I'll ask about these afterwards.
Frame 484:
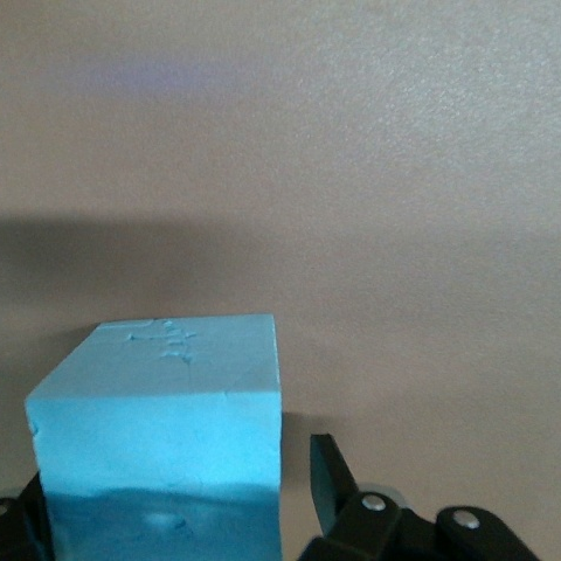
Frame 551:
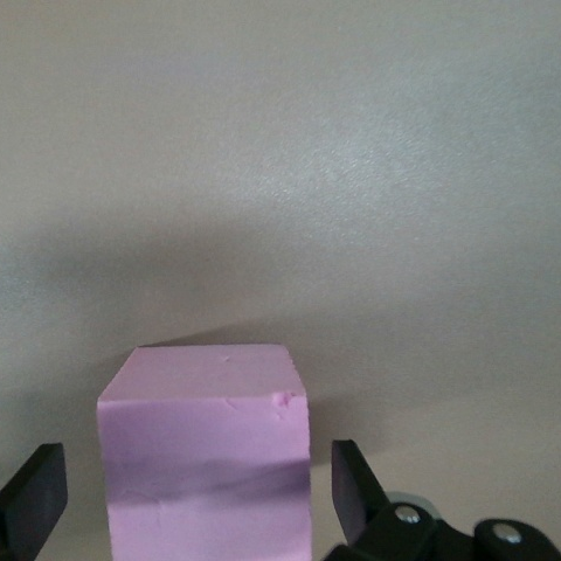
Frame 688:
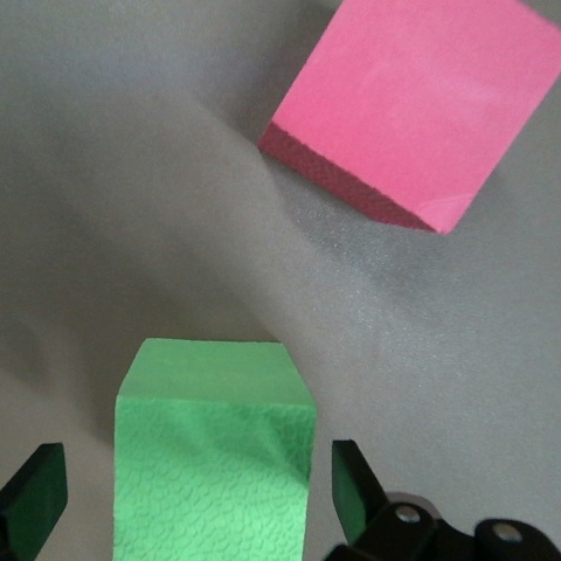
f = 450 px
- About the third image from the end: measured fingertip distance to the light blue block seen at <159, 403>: 6.6 centimetres
